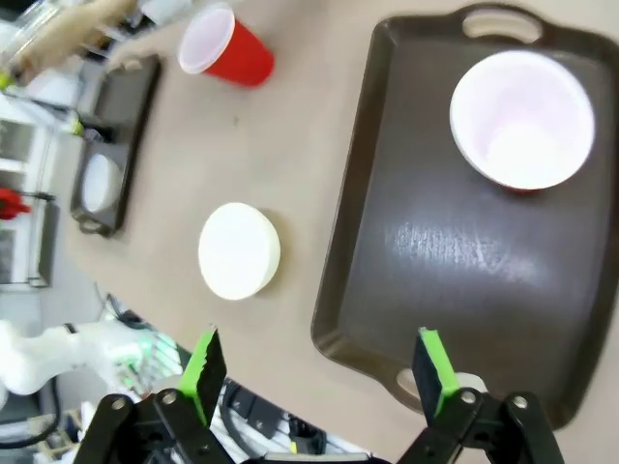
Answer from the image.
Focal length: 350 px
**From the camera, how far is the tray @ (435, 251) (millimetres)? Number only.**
327

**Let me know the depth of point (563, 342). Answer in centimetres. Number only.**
26

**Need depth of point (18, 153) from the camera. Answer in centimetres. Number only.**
306

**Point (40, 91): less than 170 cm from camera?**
No.

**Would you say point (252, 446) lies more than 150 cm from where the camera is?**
No.

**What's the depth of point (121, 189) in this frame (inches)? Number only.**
24

